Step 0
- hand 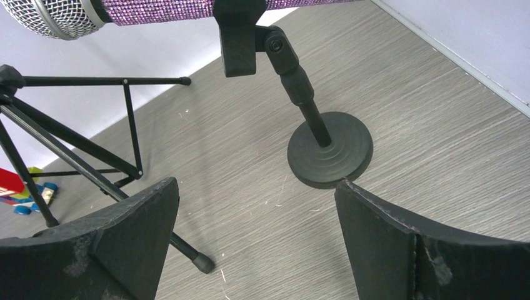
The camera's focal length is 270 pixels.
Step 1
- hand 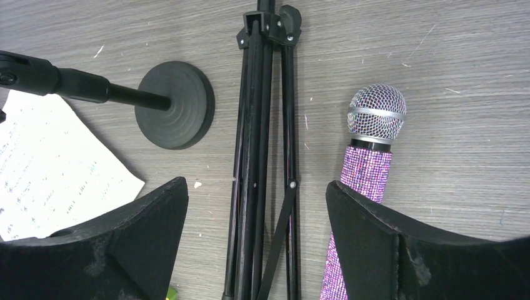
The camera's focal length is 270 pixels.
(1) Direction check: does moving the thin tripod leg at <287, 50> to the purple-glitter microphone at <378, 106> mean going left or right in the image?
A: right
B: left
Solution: A
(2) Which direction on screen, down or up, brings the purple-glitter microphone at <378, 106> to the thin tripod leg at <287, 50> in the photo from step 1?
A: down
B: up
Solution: B
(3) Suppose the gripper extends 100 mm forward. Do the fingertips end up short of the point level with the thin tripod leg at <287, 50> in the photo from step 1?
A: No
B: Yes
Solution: B
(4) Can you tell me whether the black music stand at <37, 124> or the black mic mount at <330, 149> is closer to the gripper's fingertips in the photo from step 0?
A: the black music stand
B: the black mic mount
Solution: B
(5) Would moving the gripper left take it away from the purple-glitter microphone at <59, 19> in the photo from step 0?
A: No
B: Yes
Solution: A
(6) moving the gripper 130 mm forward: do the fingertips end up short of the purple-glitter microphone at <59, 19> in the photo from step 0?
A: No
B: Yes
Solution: A
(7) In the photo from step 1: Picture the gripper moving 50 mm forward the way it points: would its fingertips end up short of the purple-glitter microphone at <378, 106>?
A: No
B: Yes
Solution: B
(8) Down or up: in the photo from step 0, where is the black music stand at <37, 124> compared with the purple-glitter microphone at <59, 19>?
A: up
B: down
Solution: B
